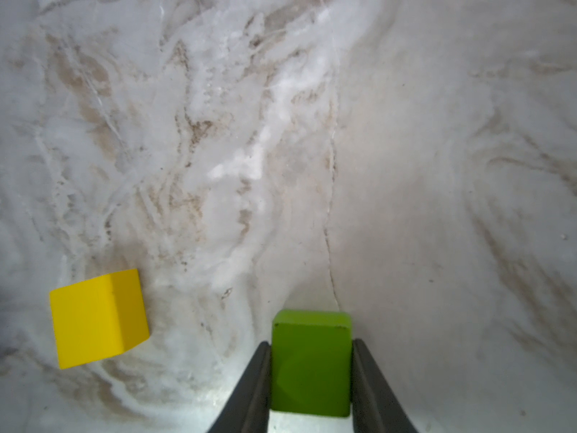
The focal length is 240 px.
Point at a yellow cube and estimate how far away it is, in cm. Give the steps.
Position in the image: (97, 318)
Edge pixels: (91, 279), (106, 357)
Apparent size = sqrt((106 - 91)**2 + (357 - 279)**2) = 79 px
Physical size ~ 3.0 cm
Distance from the camera = focal length * physical size / apparent size = 240 * 3.0 / 79 = 9.1 cm
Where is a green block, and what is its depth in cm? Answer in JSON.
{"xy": [310, 367], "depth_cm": 8.6}
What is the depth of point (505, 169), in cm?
9.8
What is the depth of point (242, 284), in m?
0.107
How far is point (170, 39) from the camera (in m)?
0.118
